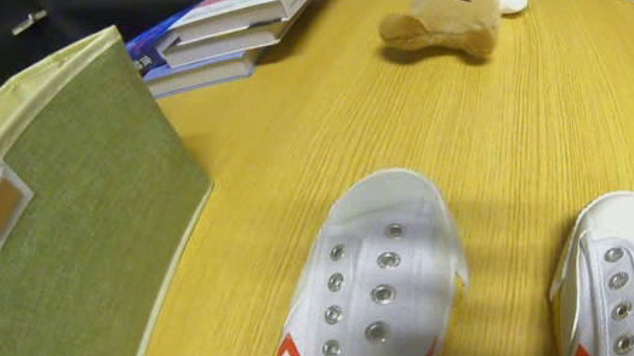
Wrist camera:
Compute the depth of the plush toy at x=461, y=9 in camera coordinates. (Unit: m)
I'd say 0.352 meters.
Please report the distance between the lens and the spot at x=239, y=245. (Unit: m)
0.292 meters or so.
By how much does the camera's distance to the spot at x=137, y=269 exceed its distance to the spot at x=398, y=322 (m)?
Roughly 0.124 meters.
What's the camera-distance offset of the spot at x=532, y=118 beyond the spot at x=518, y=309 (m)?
Looks like 0.097 meters.
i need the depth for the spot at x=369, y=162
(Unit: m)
The camera is 0.310 meters from the spot at x=369, y=162.
